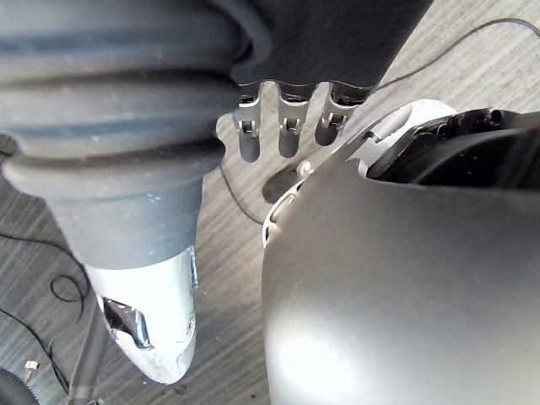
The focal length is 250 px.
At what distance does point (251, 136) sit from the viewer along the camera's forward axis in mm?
169

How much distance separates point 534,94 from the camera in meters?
0.490

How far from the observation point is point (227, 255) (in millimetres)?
655

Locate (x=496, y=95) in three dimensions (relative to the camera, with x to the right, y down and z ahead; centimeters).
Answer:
(46.5, -23.2, 49.8)

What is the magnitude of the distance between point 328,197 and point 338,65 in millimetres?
64

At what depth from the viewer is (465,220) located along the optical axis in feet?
0.216

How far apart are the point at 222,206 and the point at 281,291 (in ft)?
1.741

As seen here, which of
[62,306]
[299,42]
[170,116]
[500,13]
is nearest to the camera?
[170,116]

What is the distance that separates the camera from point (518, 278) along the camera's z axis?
0.052 meters

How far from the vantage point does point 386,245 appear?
0.078 metres

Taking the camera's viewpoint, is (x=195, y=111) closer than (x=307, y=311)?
Yes

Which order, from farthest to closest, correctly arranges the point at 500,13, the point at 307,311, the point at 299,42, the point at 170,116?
1. the point at 500,13
2. the point at 307,311
3. the point at 299,42
4. the point at 170,116

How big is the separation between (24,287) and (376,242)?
1.070m

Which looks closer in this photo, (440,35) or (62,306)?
(440,35)

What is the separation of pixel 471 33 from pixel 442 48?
0.058 m

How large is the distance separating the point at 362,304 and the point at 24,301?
3.612 feet

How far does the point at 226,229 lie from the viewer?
0.637m

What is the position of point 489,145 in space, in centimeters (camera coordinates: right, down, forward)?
(9.4, -2.8, 10.4)

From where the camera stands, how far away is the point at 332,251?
0.096 meters

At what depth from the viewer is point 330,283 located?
0.086m

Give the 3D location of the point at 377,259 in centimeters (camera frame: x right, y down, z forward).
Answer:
(3.5, 1.5, 7.8)

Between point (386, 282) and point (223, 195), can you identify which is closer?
point (386, 282)

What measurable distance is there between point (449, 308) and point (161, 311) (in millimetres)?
86
